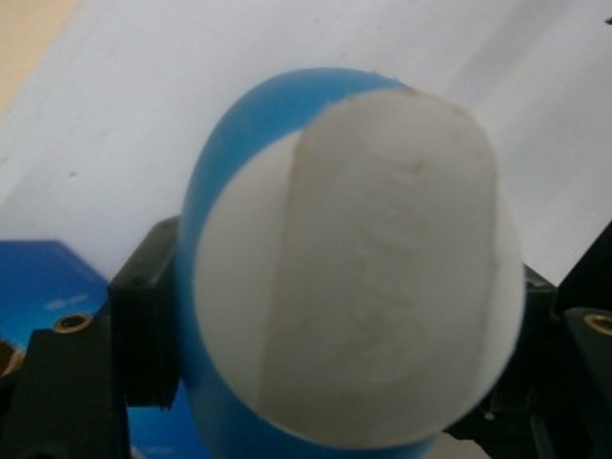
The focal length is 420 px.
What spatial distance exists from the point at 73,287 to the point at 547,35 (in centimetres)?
45.1

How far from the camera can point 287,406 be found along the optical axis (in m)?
0.062

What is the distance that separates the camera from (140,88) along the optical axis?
367 millimetres

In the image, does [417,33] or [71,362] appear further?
[417,33]

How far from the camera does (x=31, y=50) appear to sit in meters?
0.374

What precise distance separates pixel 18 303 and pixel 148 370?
0.222m

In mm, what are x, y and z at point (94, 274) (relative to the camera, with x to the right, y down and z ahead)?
(-190, 41, 356)

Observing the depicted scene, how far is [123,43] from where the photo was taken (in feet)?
1.199

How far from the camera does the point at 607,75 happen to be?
381 millimetres

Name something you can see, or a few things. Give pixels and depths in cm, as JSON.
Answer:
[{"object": "bottle", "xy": [352, 278], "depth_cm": 5.9}, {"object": "blue cardboard box", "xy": [8, 278], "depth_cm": 25.3}]

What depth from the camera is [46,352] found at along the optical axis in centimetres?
6.1

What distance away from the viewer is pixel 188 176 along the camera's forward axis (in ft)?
1.212

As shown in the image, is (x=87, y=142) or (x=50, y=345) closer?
(x=50, y=345)

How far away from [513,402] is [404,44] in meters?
0.353

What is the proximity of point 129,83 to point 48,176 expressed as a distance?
4.56 inches

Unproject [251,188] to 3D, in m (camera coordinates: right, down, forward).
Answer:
(-0.008, -0.006, 0.061)

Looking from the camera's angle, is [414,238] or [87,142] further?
[87,142]

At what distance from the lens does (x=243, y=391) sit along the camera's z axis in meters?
0.063
